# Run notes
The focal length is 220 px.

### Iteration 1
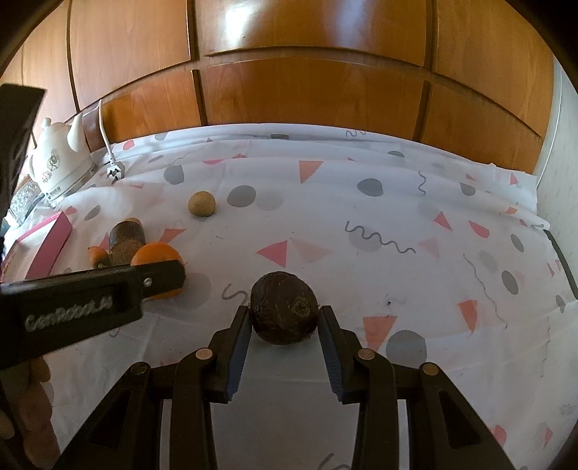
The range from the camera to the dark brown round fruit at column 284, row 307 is 11.1 cm.
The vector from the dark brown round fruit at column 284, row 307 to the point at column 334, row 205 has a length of 13.2 cm.
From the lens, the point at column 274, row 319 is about 10.8 cm away.
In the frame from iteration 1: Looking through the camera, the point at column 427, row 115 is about 26.8 cm away.

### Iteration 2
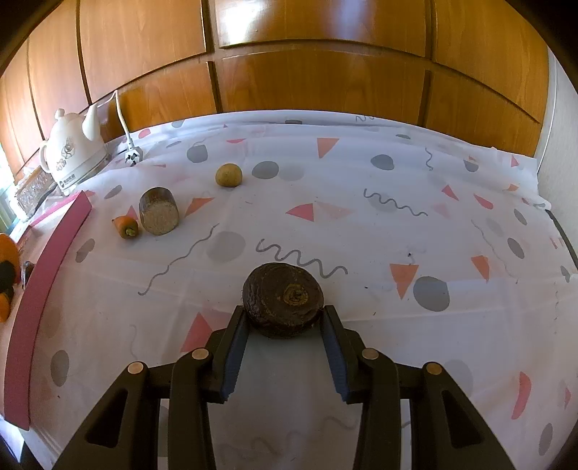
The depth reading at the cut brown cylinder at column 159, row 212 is 16.1 cm.
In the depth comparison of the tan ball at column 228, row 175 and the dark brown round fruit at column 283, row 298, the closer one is the dark brown round fruit.
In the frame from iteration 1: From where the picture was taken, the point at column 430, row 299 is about 13.8 cm away.
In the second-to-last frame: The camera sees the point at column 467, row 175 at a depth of 26.7 cm.
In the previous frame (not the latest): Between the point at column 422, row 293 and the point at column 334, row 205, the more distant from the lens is the point at column 334, row 205.
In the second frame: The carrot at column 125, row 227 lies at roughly 16.0 cm from the camera.
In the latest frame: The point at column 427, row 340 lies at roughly 10.4 cm from the camera.
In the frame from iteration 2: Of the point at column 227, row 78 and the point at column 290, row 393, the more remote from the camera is the point at column 227, row 78.
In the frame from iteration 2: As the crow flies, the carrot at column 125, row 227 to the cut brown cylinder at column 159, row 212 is 4.0 cm.
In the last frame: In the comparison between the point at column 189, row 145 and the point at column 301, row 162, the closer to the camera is the point at column 301, row 162.
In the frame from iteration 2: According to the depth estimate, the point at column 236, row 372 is 8.0 cm from the camera.
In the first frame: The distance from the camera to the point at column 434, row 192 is 20.8 cm.
